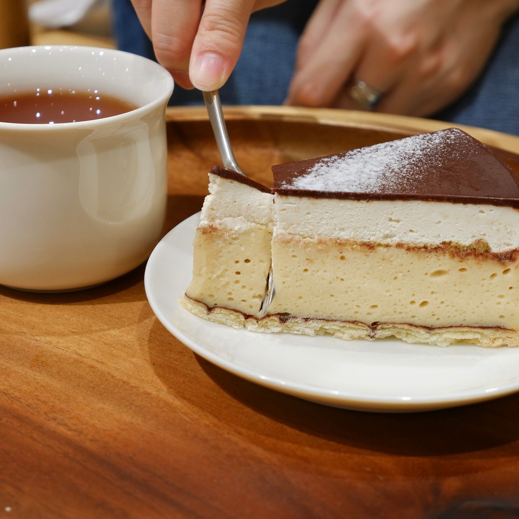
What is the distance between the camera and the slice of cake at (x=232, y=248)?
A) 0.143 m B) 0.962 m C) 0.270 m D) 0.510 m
C) 0.270 m

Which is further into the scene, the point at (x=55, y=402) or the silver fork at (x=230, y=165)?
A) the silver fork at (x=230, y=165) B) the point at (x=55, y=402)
A) the silver fork at (x=230, y=165)

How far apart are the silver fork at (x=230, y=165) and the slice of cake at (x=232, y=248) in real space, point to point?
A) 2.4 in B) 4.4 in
A) 2.4 in

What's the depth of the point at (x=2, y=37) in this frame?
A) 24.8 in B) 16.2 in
B) 16.2 in

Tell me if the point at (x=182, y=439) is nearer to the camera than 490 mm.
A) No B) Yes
B) Yes

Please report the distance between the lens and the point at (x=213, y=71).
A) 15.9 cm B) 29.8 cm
B) 29.8 cm

